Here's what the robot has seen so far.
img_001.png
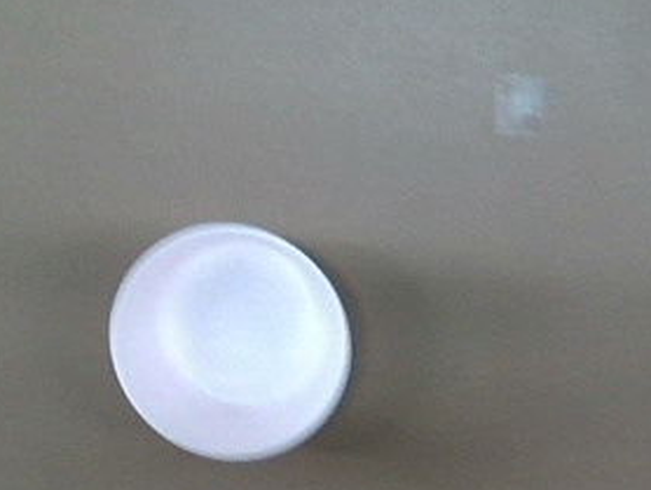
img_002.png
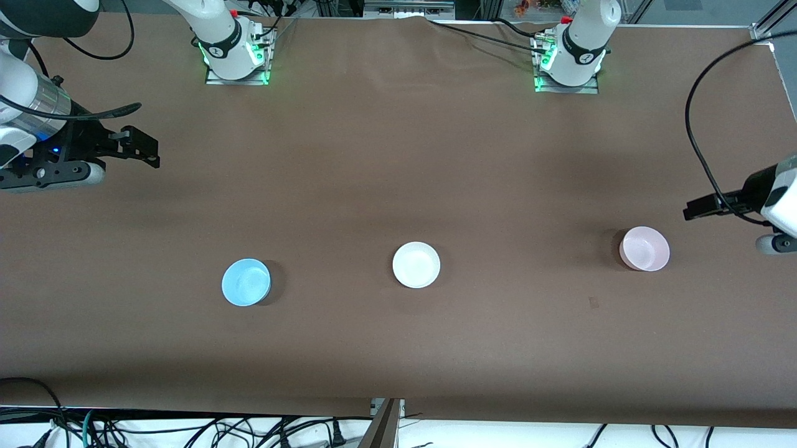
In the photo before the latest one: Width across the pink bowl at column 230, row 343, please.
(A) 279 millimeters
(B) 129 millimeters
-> B
